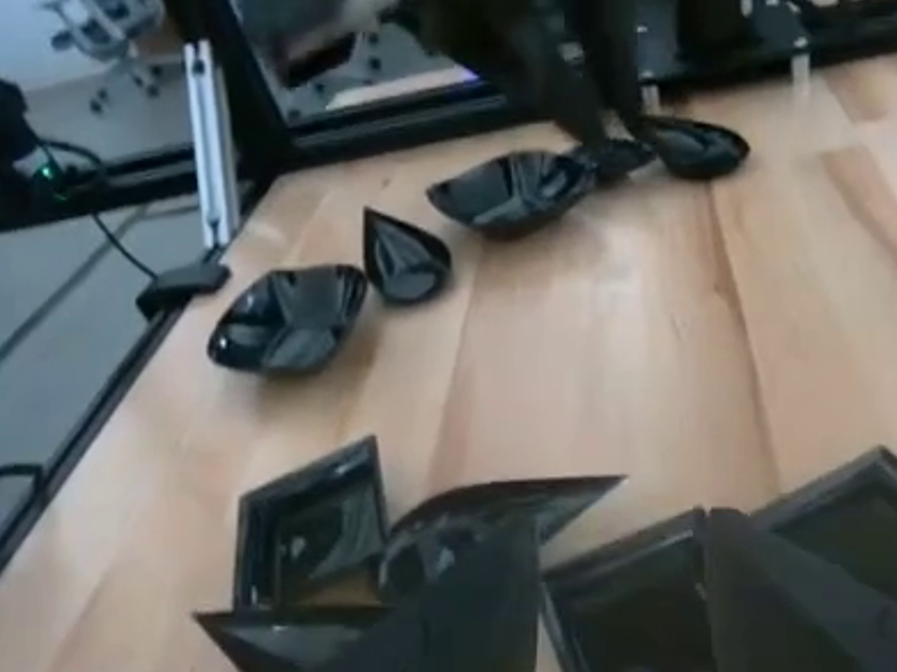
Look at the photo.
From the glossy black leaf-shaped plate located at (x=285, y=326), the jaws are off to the right as seen in the photo.
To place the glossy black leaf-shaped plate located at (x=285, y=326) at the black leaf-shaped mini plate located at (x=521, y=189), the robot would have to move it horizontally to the right in the image.
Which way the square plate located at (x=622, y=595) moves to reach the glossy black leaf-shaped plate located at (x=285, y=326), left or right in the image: left.
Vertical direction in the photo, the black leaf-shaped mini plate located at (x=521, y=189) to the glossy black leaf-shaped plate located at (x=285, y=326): down.
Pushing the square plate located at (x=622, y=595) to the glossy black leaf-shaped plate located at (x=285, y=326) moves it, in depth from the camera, farther
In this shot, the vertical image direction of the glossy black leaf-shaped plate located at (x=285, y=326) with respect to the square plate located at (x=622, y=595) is up.
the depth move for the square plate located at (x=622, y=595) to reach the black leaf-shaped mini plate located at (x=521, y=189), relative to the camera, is farther
